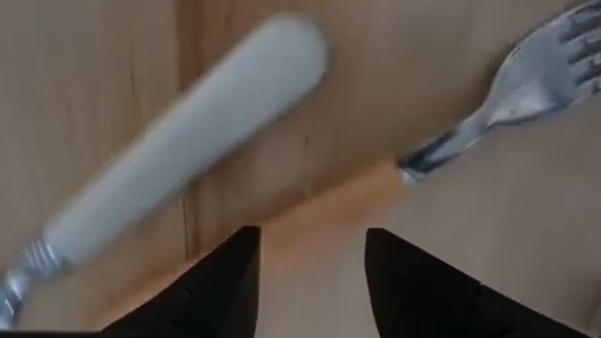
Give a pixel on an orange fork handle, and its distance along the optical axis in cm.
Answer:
[318,209], 12.1 cm

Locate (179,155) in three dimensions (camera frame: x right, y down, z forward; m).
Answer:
(-0.030, -0.003, 0.108)

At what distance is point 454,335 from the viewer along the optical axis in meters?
0.066

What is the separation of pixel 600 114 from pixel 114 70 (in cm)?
12.7

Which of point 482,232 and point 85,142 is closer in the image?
point 85,142

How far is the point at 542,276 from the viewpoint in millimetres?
145

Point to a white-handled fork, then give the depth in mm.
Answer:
(182, 142), 106 mm

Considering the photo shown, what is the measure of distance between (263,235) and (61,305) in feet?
0.208

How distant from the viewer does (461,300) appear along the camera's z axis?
0.228 feet

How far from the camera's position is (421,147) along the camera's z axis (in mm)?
120

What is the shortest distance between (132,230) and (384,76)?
3.05 inches

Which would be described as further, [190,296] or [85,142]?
[85,142]

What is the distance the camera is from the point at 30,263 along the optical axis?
11.8cm

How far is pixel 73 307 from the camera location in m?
0.126

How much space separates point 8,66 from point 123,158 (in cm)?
3.2

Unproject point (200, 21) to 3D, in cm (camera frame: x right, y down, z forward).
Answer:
(-2.3, -3.3, 10.0)

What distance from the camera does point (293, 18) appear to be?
0.102 metres

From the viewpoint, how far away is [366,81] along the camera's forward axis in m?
0.111

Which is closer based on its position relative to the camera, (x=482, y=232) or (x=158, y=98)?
(x=158, y=98)
